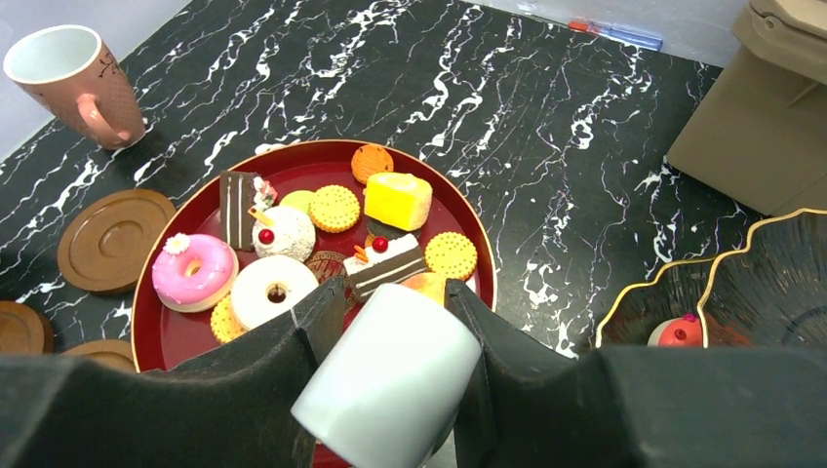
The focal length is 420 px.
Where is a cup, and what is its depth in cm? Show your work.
Location: (61, 65)
Edges: (56, 116), (110, 51)
Size in the image = √((110 − 56)² + (116 − 51)²) = 85 px
True size ≈ 7.9 cm
Depth = focal length × true size ÷ size in the image = 420 × 7.9 ÷ 85 = 39.0 cm
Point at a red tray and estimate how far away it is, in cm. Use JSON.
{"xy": [305, 166], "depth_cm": 44.0}
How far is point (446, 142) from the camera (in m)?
0.460
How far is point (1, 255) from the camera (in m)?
0.397
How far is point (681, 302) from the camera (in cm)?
34.3
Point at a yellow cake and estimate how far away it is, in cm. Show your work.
Location: (397, 192)
Edges: (365, 191), (429, 208)
Size in the image = √((429 − 365)² + (208 − 191)²) = 66 px
True size ≈ 6.0 cm
Depth = focal length × true size ÷ size in the image = 420 × 6.0 ÷ 66 = 38.2 cm
